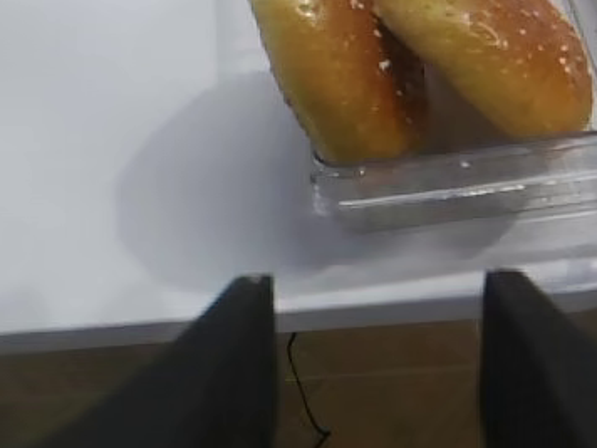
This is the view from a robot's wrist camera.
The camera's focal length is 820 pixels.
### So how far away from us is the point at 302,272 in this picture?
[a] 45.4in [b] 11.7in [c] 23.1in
b

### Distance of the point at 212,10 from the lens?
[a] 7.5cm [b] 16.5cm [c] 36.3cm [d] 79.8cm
c

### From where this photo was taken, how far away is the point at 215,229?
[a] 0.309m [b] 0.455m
a

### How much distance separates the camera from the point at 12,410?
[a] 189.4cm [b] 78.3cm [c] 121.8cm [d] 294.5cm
c

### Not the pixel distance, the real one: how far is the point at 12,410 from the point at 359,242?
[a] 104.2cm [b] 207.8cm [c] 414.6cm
a

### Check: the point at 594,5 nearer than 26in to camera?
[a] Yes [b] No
a

